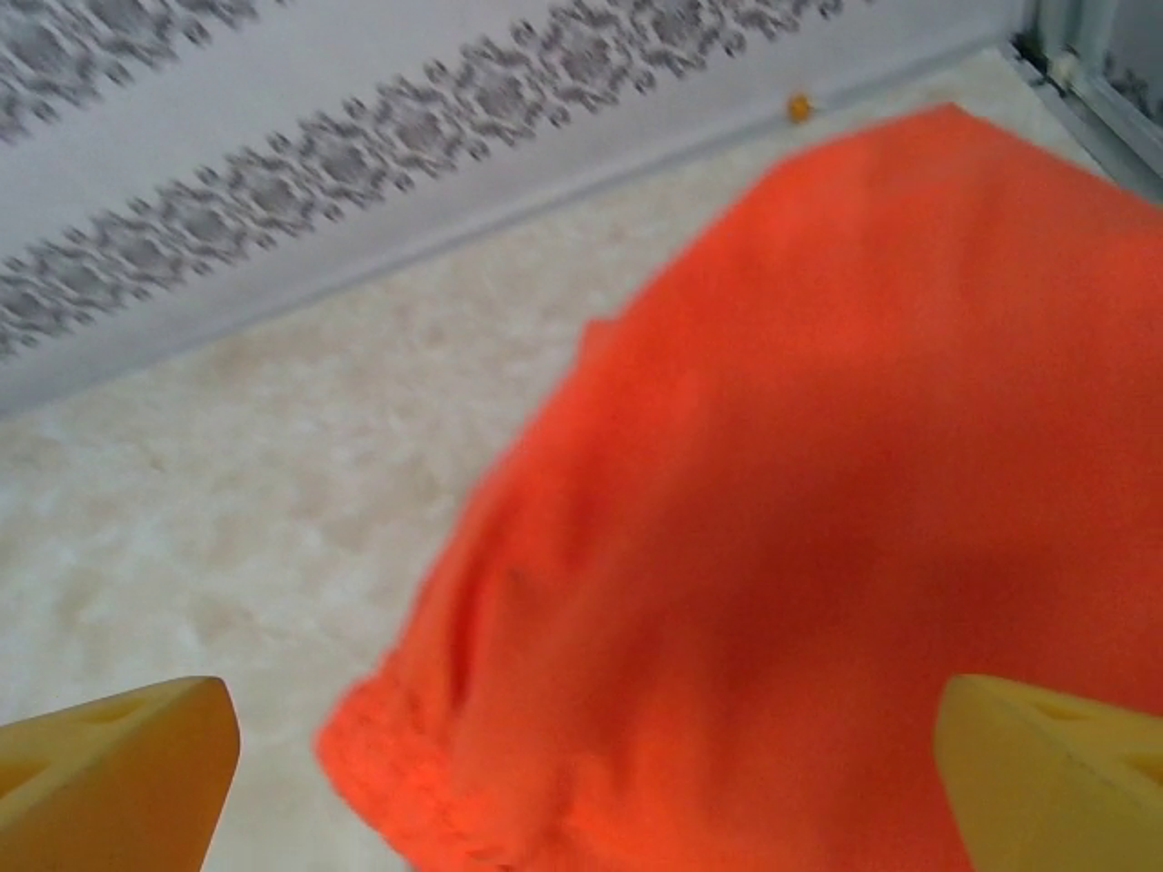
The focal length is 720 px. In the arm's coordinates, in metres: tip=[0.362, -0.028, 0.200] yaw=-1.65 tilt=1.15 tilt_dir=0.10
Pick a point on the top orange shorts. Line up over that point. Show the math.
Top orange shorts: at (849, 471)
Where the gripper would land: (733, 834)
Offset right in the picture ≈ 0.044 m
Offset up in the picture ≈ 0.077 m
Picture right, in the arm's axes = (cos(yaw), sin(yaw)) = (cos(-1.65), sin(-1.65)) = (-0.079, -0.997)
Picture up, in the arm's axes = (-sin(yaw), cos(yaw)) = (0.997, -0.079)
Move = offset right * picture right + offset up * picture up = 0.044 * (-0.079, -0.997) + 0.077 * (0.997, -0.079) = (0.073, -0.050) m
Goal = tip + move = (0.362, -0.028) + (0.073, -0.050) = (0.435, -0.078) m
Length of the move = sqrt(0.073^2 + (-0.050)^2) = 0.088 m
Lined up already (within 0.02 m)? 0.088 >= 0.02, so no
